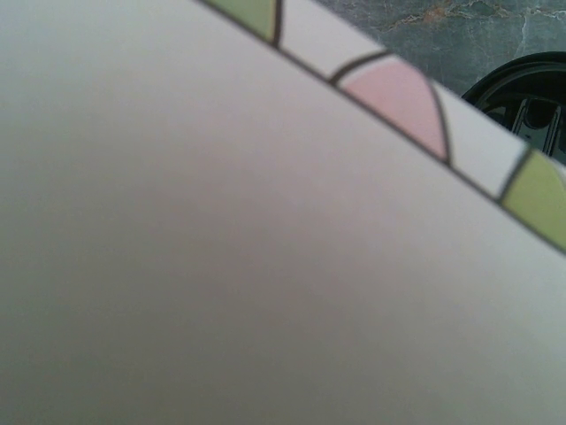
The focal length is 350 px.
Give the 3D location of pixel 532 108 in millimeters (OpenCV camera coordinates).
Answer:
(124, -51, 173)

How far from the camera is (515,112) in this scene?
0.574 feet

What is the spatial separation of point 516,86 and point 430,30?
8.4 cm

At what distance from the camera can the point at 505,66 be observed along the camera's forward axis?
0.527 feet

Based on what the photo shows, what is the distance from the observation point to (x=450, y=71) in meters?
0.228

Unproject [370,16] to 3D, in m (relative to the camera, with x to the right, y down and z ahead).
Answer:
(0.054, -0.124, 0.220)

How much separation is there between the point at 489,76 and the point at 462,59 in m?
0.077

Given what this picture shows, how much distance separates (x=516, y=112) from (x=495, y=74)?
27mm

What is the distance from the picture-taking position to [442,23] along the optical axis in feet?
0.733

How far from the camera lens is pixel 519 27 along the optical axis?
0.226 metres

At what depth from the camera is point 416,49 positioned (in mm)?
225

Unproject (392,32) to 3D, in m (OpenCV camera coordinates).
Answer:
(0.068, -0.115, 0.222)

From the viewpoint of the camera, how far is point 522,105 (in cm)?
17.3

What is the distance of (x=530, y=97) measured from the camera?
0.171 m

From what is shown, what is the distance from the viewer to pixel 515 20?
0.740 ft
